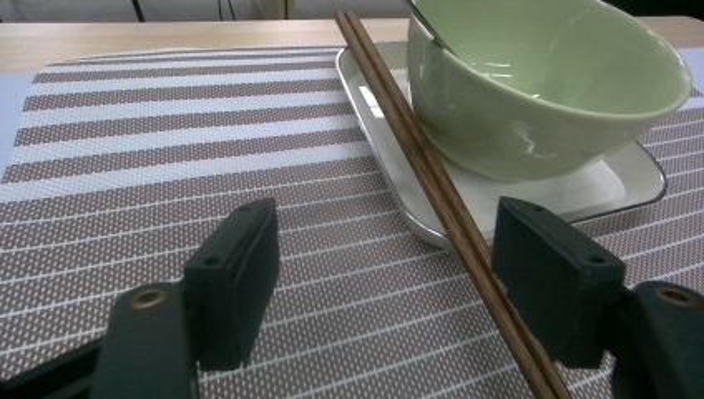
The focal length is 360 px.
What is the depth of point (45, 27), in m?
0.263
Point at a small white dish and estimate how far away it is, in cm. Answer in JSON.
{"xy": [432, 221], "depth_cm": 16.4}
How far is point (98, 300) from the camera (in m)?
0.129
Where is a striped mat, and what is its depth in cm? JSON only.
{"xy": [168, 190], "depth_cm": 16.2}
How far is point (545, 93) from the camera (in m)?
0.213
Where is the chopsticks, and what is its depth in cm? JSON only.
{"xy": [432, 185], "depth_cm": 15.5}
